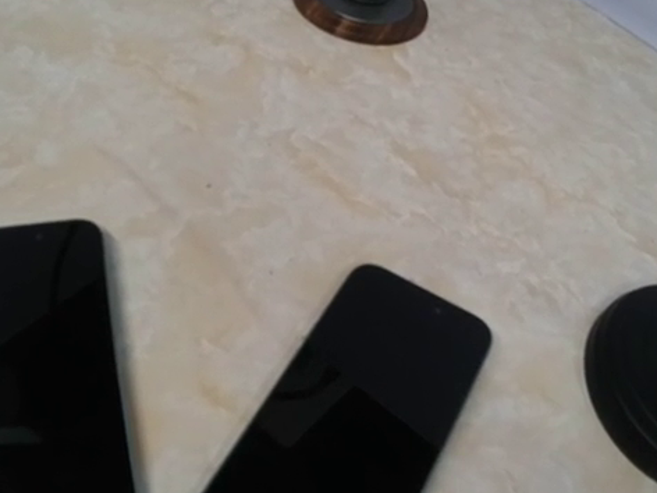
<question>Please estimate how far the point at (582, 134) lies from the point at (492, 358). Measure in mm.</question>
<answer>191 millimetres.</answer>
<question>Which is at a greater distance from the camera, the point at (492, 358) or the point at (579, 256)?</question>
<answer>The point at (579, 256).</answer>
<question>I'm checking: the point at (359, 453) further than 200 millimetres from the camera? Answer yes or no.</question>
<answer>Yes.</answer>
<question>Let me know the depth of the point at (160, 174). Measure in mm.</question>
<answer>344 millimetres.</answer>
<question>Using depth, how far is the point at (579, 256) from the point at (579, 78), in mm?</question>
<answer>168 millimetres.</answer>
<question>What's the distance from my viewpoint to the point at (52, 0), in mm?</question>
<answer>417 millimetres.</answer>
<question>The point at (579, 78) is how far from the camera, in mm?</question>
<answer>474 millimetres.</answer>
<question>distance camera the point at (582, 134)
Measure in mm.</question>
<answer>433 millimetres.</answer>
